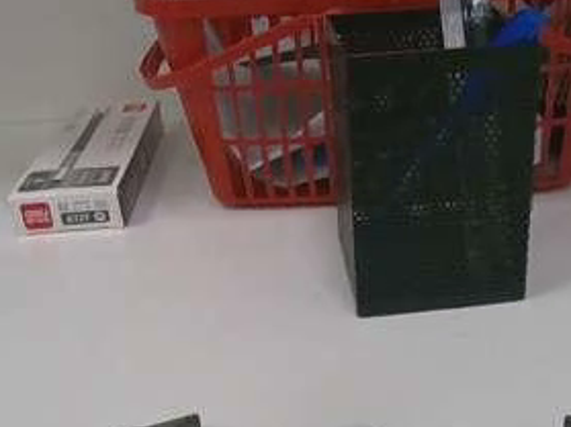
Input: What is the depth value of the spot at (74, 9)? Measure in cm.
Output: 56.1 cm
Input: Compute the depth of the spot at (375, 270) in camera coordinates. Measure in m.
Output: 0.324 m
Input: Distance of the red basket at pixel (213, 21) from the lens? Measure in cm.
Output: 37.8 cm
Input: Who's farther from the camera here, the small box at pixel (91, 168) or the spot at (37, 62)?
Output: The spot at (37, 62)
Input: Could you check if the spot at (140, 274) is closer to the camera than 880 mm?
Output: Yes
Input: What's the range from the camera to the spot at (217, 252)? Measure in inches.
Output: 15.6 in
